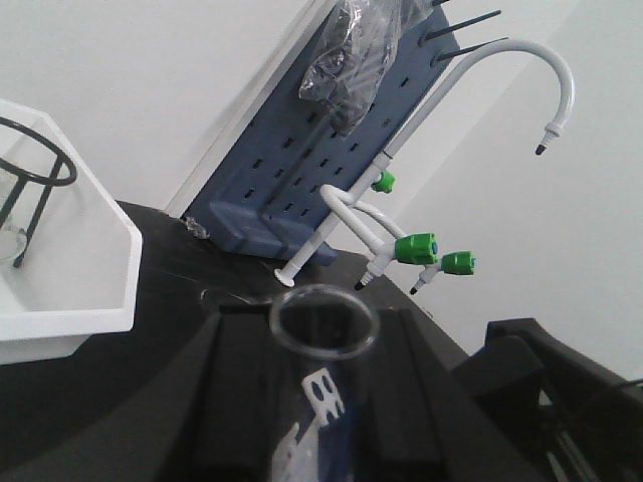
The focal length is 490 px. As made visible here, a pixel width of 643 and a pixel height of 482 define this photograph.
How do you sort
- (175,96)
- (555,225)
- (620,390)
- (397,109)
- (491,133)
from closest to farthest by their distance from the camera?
(620,390)
(175,96)
(397,109)
(555,225)
(491,133)

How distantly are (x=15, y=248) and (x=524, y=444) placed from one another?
0.383m

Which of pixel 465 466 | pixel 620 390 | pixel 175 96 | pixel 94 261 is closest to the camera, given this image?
pixel 465 466

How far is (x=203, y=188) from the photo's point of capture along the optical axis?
781 mm

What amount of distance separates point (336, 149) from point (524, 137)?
0.636 metres

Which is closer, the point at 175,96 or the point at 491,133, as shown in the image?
the point at 175,96

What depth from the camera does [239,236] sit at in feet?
2.500

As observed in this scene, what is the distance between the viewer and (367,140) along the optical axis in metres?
1.008

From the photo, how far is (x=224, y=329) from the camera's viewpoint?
10.1cm

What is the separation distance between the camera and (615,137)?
1.186 meters

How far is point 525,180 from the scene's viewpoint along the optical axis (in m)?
1.290

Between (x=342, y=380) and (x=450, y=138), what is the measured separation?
1.350 metres

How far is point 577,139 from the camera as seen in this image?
1234 millimetres

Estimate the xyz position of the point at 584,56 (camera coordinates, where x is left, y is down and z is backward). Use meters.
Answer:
(-0.693, -0.414, -1.253)

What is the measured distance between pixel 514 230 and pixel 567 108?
0.650 metres

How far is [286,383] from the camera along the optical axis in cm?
9.0

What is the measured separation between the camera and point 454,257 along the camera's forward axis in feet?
2.682

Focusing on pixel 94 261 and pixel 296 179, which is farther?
pixel 296 179

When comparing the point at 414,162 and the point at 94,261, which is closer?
the point at 94,261

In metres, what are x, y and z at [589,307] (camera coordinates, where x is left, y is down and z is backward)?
(-0.658, 0.205, -1.169)

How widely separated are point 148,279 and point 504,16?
3.105 feet

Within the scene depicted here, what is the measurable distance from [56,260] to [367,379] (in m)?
0.397

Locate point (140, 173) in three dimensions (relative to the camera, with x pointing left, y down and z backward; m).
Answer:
(0.238, -0.067, -0.698)
